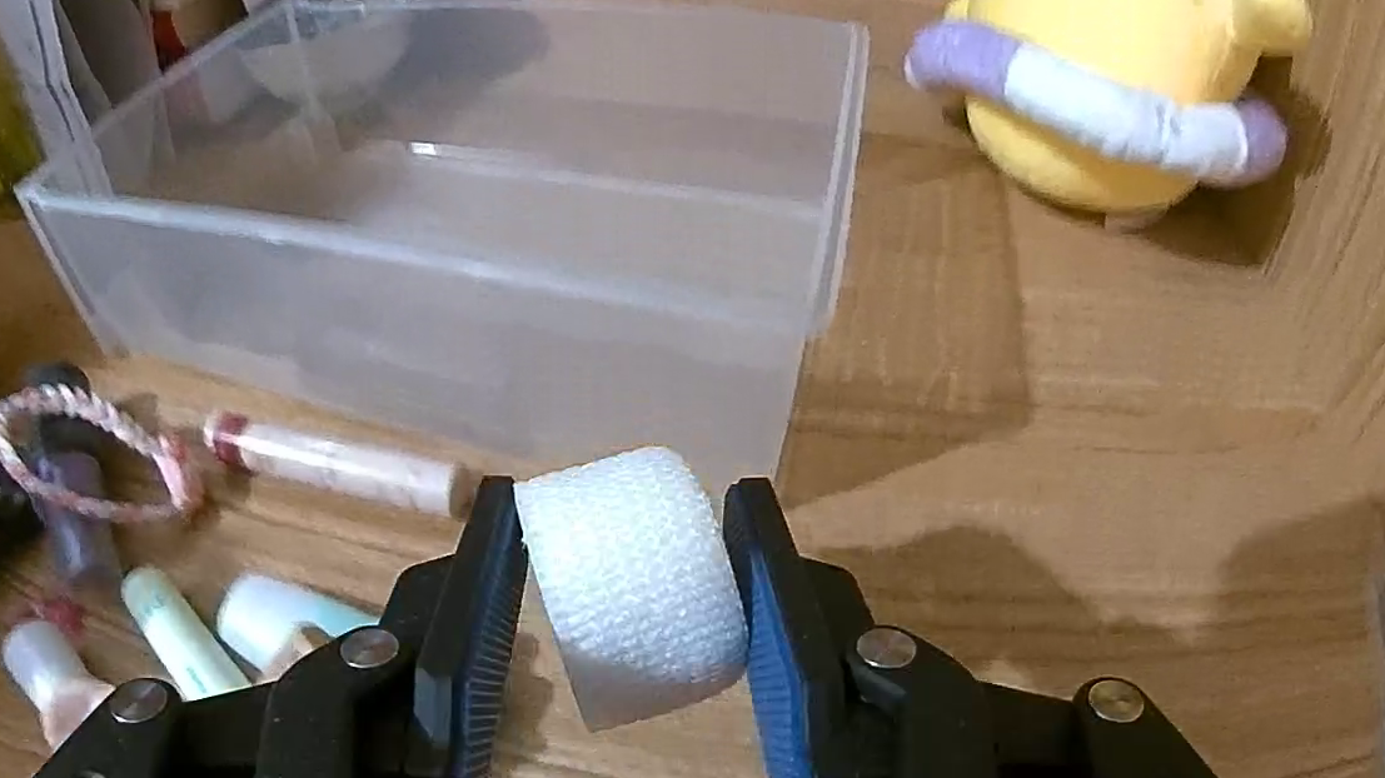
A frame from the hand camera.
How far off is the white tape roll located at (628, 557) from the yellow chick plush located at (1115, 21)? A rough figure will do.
About 24 centimeters.

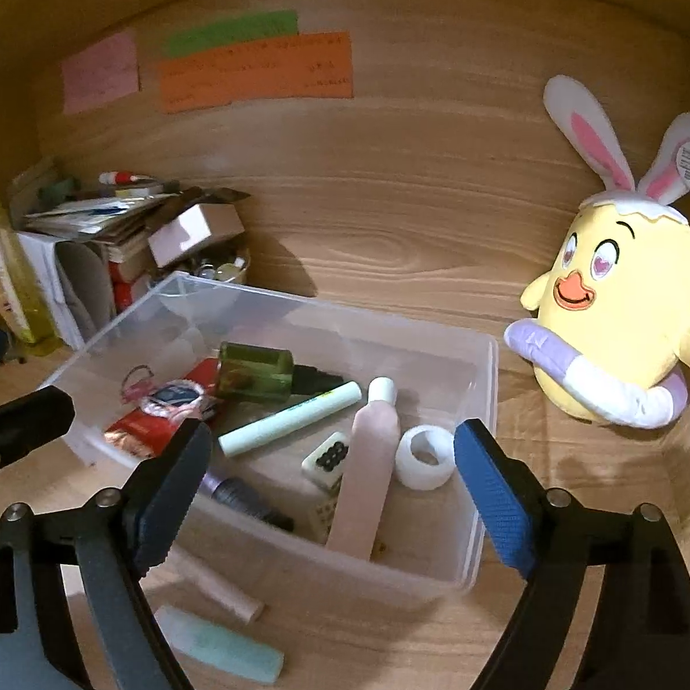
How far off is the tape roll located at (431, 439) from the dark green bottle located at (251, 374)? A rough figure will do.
About 13 centimeters.

